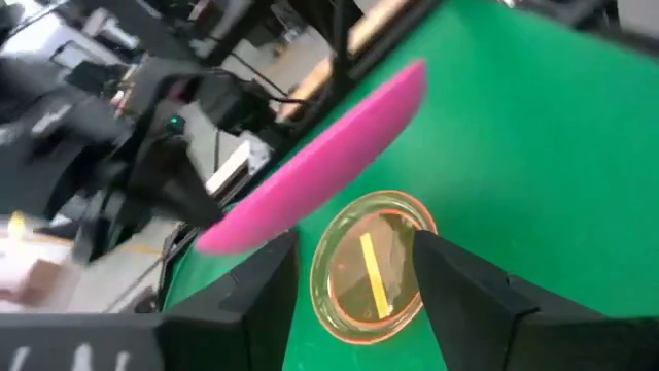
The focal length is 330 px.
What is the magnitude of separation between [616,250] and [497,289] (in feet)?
0.658

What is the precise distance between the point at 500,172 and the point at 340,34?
0.338 m

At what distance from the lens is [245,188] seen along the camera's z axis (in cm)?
60.3

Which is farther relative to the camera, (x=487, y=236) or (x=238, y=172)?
(x=238, y=172)

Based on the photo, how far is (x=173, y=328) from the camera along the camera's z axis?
36 millimetres

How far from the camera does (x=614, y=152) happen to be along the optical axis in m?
0.229

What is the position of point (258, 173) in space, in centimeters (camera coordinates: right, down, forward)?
(-12.8, -2.7, 58.3)

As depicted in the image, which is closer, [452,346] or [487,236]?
[452,346]

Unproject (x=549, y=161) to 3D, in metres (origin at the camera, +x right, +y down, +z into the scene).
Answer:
(0.169, -0.022, 0.258)

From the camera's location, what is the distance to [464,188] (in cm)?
30.2

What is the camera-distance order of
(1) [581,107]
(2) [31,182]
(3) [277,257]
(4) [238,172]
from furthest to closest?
1. (4) [238,172]
2. (1) [581,107]
3. (2) [31,182]
4. (3) [277,257]

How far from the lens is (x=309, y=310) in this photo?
371 millimetres

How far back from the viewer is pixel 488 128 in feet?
1.021

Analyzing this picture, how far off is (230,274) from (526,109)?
0.999 ft

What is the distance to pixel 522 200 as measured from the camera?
26.0 cm

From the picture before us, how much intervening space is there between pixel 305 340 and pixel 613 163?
312 millimetres

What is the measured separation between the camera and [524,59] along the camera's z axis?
31.5cm

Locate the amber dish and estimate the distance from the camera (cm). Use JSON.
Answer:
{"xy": [372, 269], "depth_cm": 33.4}
